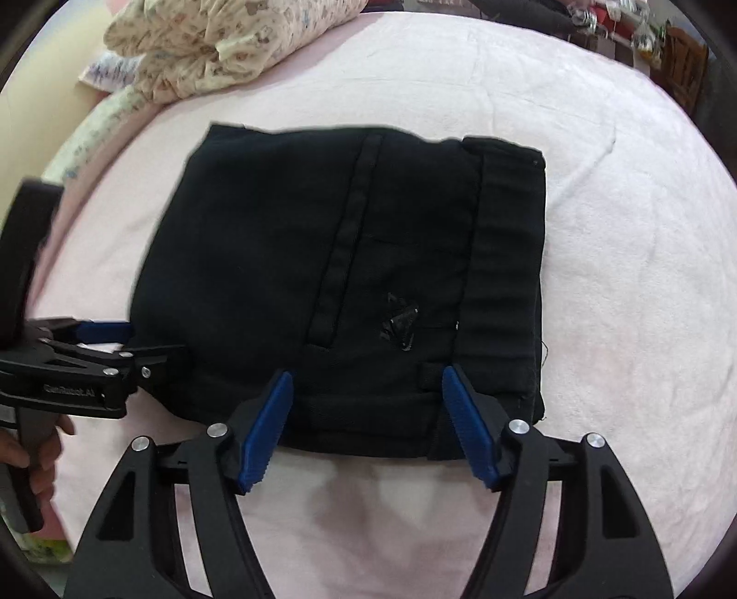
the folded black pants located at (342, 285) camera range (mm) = 141
